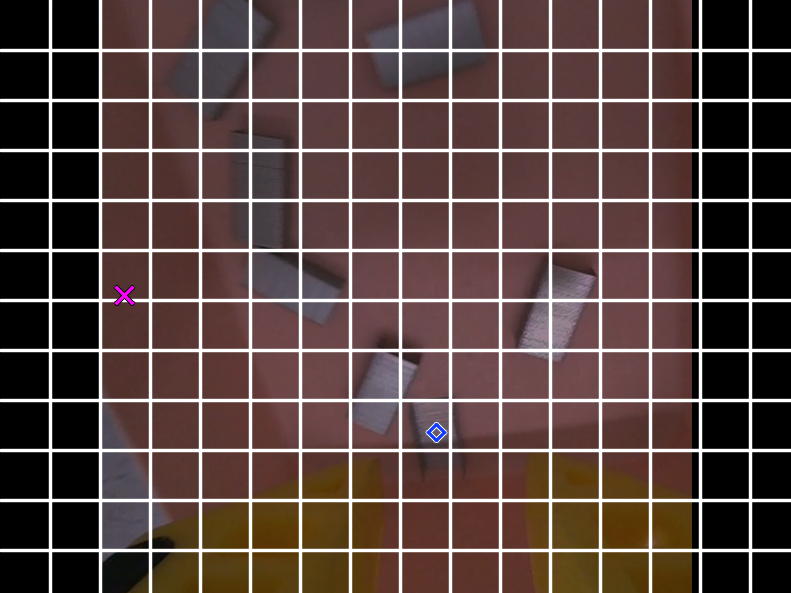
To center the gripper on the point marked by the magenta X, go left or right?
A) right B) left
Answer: B)
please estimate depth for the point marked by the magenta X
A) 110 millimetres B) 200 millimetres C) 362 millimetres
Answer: A)
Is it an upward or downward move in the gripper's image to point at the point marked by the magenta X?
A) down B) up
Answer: B)
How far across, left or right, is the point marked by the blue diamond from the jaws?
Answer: left by 4 millimetres
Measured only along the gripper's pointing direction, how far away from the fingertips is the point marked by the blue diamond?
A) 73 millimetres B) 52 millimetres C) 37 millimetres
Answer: B)
